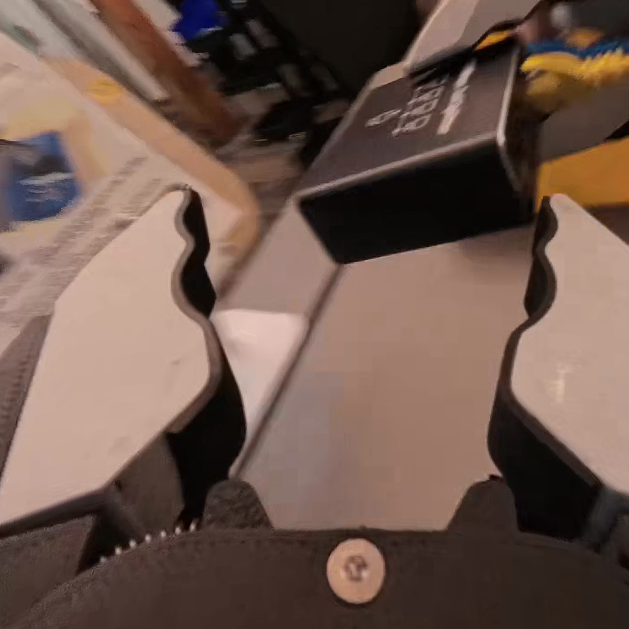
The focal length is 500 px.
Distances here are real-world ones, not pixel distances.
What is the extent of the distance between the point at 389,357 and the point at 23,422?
0.408 metres

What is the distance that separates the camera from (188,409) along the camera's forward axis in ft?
0.250

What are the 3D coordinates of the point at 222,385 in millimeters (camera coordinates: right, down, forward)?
(-13, 9, 80)

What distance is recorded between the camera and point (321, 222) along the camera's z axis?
0.146 metres

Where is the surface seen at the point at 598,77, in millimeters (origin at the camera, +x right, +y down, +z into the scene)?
(82, -68, 125)

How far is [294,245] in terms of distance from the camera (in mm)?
673

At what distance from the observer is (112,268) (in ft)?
0.334

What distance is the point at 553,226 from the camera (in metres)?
0.101

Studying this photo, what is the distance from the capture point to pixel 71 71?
434 millimetres

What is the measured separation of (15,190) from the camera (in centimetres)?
40.7

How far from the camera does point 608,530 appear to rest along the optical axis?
0.204 feet

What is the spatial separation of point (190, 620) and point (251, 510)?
0.041ft

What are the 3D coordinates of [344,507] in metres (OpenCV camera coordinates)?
(0.028, 0.140, 0.416)

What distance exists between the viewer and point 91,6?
2618mm
